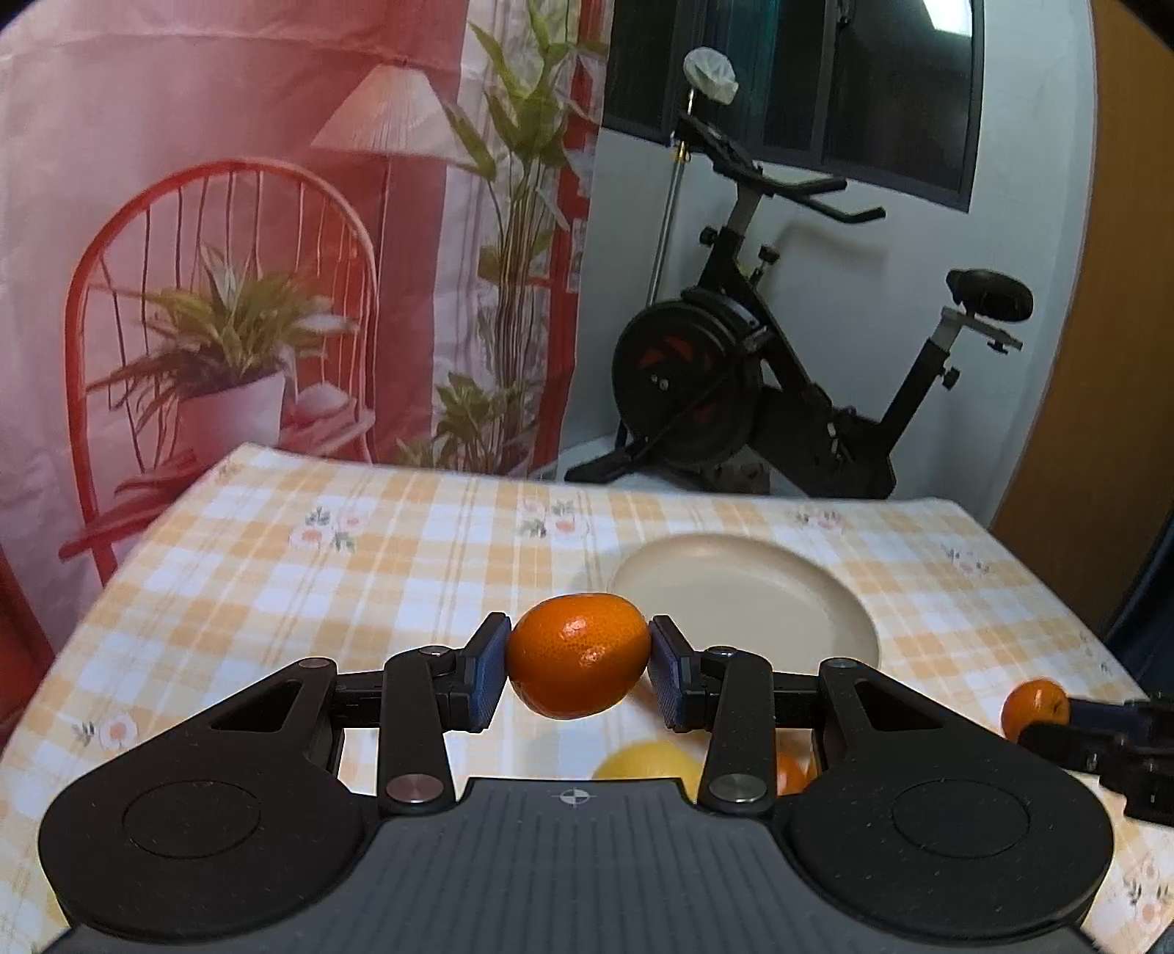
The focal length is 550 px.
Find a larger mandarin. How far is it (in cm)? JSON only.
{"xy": [578, 655], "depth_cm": 12.9}
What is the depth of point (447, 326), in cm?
78.1
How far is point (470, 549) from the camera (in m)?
0.421
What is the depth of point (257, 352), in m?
0.520
